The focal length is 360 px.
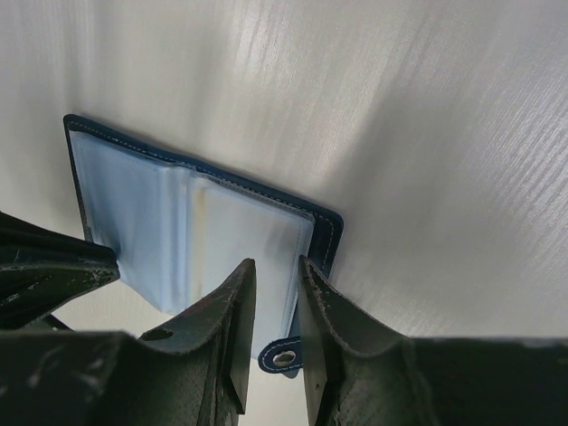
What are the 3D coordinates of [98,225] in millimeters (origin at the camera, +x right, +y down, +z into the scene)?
(-112, 8, 212)

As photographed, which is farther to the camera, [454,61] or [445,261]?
[445,261]

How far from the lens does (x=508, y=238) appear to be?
119mm

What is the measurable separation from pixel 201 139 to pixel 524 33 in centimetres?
12.2

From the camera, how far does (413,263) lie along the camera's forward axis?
0.138 m

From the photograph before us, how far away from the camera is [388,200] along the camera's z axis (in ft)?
0.435

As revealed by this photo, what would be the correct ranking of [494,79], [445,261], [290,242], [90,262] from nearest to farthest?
[494,79], [445,261], [290,242], [90,262]

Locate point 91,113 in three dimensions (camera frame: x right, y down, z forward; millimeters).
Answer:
(-100, -52, 184)

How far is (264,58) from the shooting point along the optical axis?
0.434 feet

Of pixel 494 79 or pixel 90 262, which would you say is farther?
pixel 90 262

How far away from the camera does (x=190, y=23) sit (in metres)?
0.140

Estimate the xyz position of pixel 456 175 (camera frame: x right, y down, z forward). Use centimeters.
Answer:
(5.8, -1.3, 11.9)

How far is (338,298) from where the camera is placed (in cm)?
9.8

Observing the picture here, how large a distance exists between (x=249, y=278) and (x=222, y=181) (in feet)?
0.176

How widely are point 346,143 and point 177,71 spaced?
7.9 cm

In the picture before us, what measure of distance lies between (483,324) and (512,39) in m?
0.100

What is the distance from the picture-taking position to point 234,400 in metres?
0.087

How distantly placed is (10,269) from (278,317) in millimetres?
128

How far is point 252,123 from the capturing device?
0.145m

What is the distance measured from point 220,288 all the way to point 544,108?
0.109 m

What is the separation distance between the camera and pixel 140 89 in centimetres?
16.4

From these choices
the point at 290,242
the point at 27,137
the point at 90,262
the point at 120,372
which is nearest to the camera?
the point at 120,372
